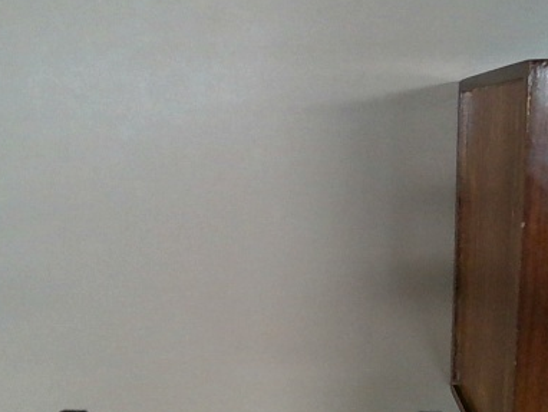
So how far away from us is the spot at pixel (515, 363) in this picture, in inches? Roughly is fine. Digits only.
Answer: 16
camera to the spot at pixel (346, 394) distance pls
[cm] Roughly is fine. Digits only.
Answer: 64
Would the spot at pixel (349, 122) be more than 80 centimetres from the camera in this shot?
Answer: no
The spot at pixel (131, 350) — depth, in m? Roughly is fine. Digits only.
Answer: 0.66
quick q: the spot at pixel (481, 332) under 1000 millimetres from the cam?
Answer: yes
